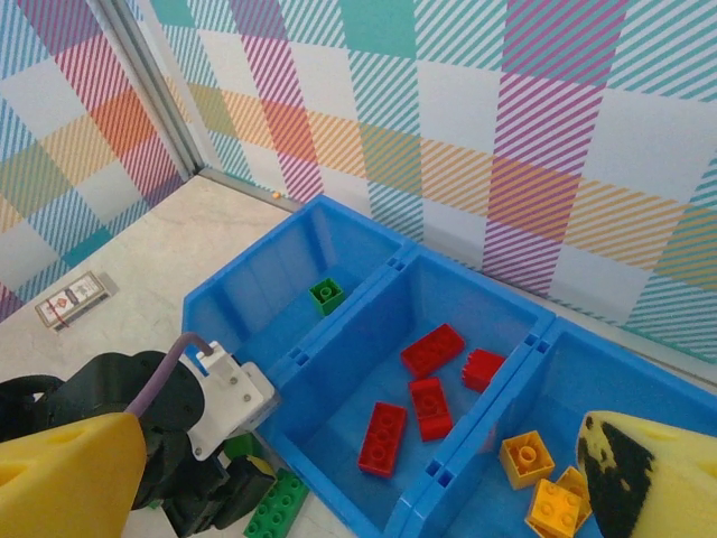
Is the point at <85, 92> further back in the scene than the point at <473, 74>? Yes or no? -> yes
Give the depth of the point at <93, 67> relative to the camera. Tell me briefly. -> Around 68.3 cm.
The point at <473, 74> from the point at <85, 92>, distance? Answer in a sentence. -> It comes to 60.9 cm.
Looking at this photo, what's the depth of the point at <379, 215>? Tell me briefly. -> Maybe 64.4 cm.
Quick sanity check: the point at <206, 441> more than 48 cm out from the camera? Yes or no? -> no
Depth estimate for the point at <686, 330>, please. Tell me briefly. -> Looks like 45.4 cm.
